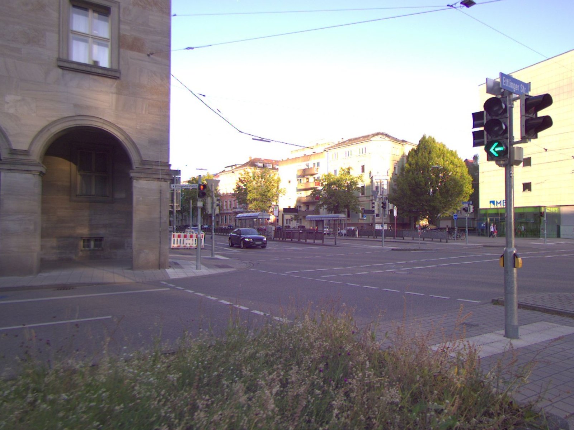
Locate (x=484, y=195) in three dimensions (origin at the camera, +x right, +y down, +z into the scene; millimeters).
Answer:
(30140, -2806, 51949)

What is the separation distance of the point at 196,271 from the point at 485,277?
9411 millimetres

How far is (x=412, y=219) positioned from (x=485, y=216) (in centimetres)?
1774

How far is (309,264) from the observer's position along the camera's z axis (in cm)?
1445

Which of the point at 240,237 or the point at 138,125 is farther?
the point at 240,237

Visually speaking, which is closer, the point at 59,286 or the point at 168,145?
the point at 59,286

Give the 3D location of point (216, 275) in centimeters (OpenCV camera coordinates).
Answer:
(-234, 194, 1200)

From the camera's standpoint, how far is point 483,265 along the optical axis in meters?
12.8

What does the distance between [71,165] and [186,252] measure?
6816 mm

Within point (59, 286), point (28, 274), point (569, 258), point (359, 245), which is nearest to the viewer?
point (59, 286)

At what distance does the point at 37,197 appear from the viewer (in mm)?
12221

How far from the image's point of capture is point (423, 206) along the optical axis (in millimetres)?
57346

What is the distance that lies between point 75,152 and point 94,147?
0.72m

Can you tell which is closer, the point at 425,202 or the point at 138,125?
the point at 138,125

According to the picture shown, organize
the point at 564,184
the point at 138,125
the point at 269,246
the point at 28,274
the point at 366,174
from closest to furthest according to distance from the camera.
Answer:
the point at 28,274 < the point at 138,125 < the point at 269,246 < the point at 564,184 < the point at 366,174

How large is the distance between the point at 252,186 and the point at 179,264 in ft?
206

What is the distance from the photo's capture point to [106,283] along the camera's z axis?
10.5m

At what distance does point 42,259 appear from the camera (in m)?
14.4

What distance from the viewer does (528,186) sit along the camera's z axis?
45931mm

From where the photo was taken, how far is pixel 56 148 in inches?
589

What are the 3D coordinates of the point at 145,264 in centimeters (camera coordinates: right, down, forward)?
(-506, 171, 1310)

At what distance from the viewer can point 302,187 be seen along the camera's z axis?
245 ft

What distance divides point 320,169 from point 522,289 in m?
63.3
